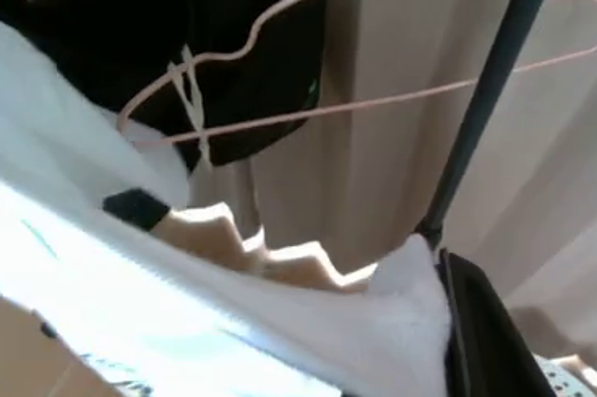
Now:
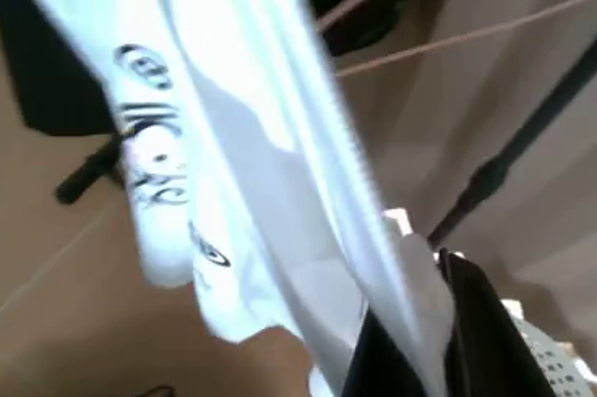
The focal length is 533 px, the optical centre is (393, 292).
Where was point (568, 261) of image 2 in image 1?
[546, 279]
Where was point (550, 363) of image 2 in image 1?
[556, 383]
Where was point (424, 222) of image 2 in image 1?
hidden
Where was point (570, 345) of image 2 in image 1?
[575, 357]
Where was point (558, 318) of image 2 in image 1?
[556, 335]
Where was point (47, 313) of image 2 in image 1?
out of view
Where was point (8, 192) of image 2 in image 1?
out of view
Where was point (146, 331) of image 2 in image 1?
out of view
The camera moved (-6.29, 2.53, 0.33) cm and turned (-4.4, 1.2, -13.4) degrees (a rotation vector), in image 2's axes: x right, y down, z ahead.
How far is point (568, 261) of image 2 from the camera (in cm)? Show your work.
In image 1: (546, 279)
Lens distortion: small
With the camera's turn undone = (546, 279) rotated by (4.4, -1.2, 13.4) degrees = (538, 273)
Parallax in x = 538 - 568 = -30 px
Pixels from centre = 538 - 393 = 145 px
Depth = (focal length * move right - pixels from centre * move ahead) / parallax = (533 * (-6.29) - 145 * 0.33) / (-30) = (-3352.57 - 47.85) / (-30) = -3400.42 / (-30) = 113.3 cm
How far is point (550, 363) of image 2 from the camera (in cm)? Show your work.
In image 1: (556, 383)
Lens distortion: small
With the camera's turn undone = (556, 383) rotated by (4.4, -1.2, 13.4) degrees = (522, 375)
Parallax in x = 522 - 550 = -28 px
Pixels from centre = 522 - 393 = 129 px
Depth = (focal length * move right - pixels from centre * move ahead) / parallax = (533 * (-6.29) - 129 * 0.33) / (-28) = (-3352.57 - 42.57) / (-28) = -3395.14 / (-28) = 121.3 cm
